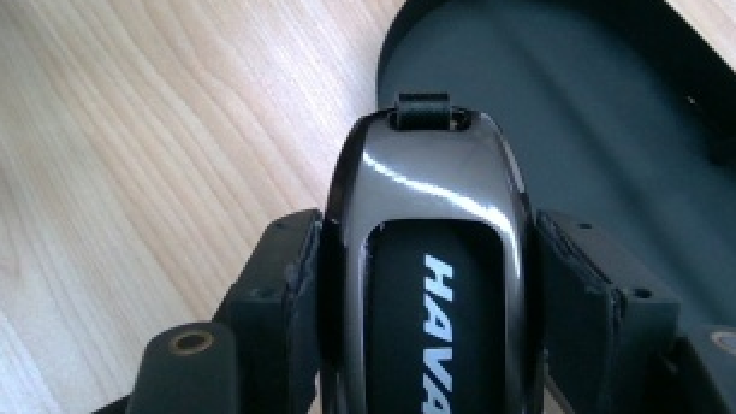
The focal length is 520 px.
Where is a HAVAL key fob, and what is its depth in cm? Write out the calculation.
Position in the image: (431, 393)
Edges: (320, 306), (524, 300)
Apparent size = √((524 − 320)² + (306 − 300)²) = 204 px
True size ≈ 3.2 cm
Distance from the camera = focal length × true size / apparent size = 520 × 3.2 / 204 = 8.2 cm
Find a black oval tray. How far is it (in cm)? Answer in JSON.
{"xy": [535, 34], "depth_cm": 27.3}
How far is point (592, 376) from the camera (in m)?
0.07
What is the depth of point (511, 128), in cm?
26.0
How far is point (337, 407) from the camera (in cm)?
8.2
